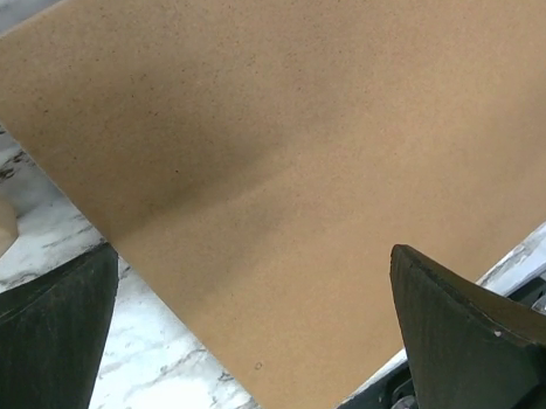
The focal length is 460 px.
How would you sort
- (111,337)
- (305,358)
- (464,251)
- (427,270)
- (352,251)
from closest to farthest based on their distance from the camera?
(427,270) < (111,337) < (352,251) < (305,358) < (464,251)

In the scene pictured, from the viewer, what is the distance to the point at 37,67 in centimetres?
12.5

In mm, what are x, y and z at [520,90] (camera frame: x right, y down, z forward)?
(136, -62, 247)

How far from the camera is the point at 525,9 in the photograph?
220 millimetres

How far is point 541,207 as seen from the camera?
13.03 inches

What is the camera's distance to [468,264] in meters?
0.307

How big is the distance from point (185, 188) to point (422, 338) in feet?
0.307

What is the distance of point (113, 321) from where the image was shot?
0.663 ft

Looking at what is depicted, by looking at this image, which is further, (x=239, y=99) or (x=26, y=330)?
(x=239, y=99)

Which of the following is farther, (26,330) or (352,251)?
(352,251)

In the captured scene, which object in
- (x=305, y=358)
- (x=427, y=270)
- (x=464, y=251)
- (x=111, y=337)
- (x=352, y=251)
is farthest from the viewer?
(x=464, y=251)

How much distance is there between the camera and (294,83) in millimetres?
167

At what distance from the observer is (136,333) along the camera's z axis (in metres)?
0.212

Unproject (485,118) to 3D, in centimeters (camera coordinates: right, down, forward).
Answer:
(11.3, -4.6, 24.1)

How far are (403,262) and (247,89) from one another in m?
0.078

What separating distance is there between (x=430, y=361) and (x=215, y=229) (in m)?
0.096

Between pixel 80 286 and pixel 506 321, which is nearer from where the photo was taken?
pixel 506 321

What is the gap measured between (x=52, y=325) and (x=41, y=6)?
3.45 inches

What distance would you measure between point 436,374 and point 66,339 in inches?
3.48

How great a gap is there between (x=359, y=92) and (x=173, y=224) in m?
0.091

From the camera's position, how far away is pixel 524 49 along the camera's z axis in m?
0.233

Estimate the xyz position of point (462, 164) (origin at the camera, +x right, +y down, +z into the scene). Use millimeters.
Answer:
(103, -22, 248)

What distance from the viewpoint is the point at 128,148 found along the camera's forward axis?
14.9cm
